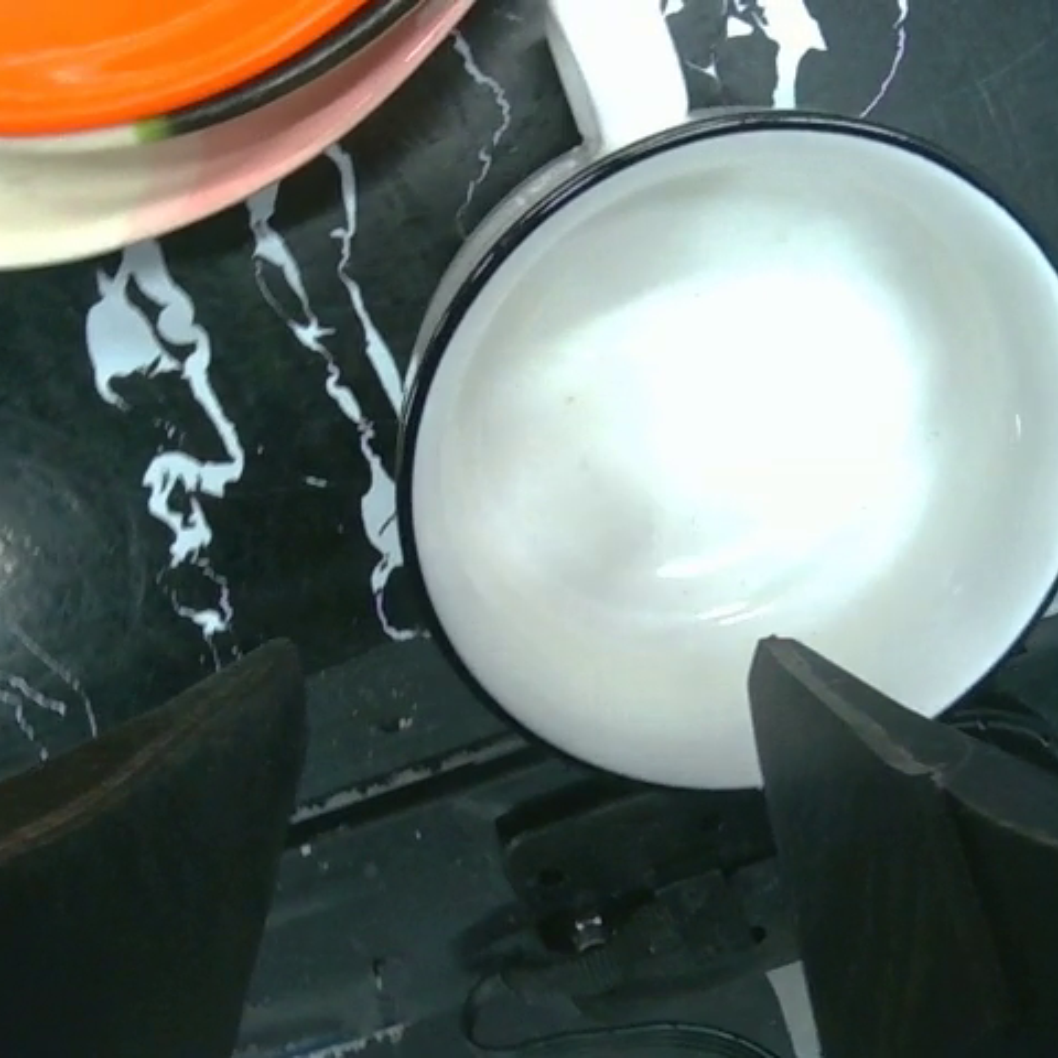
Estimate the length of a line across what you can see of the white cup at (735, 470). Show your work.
True size ≈ 11.2 cm
Edges: (617, 771), (871, 127)
Size in pixels = √((871 − 617)² + (771 − 127)²) = 692 px
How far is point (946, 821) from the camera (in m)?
0.081
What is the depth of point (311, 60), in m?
0.115
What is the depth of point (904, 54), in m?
0.167
